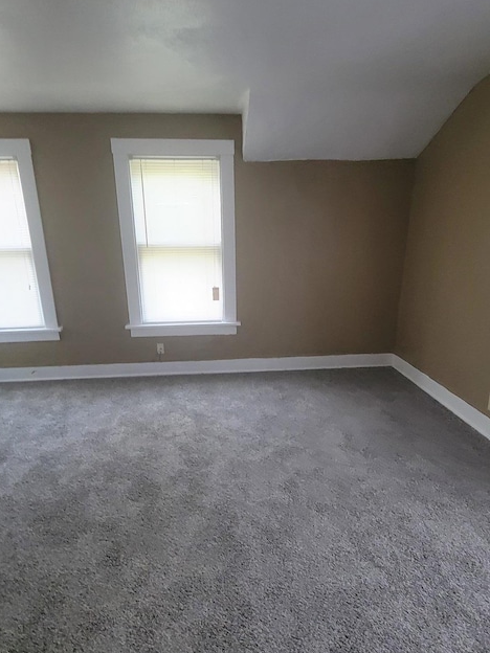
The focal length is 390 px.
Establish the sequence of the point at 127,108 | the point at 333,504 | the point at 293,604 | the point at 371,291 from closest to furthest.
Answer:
the point at 293,604 → the point at 333,504 → the point at 127,108 → the point at 371,291

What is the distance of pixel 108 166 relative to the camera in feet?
10.3

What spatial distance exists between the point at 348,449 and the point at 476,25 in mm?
2352

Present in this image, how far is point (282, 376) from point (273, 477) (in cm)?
148

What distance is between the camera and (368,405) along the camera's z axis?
119 inches

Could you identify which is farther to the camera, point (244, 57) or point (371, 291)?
point (371, 291)

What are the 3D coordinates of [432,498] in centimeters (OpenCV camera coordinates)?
(98, 90, 202)

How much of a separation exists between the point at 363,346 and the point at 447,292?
1003 millimetres

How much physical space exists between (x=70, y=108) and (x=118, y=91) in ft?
1.77

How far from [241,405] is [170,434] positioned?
0.64m

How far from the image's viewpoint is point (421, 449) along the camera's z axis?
2.45m

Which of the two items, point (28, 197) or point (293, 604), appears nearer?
point (293, 604)

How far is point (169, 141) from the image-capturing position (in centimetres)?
313

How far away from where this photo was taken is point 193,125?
314 cm

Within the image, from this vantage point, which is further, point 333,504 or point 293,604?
point 333,504

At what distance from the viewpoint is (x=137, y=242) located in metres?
3.32

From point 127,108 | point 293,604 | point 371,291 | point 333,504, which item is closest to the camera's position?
point 293,604

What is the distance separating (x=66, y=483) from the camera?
84.7 inches

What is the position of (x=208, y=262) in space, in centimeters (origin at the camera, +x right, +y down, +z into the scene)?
(-32, -56, 343)

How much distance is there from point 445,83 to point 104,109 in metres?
2.41

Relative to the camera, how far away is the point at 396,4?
177 cm

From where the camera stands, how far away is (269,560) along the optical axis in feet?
5.42

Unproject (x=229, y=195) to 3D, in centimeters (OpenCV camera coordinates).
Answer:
(-13, -109, 328)
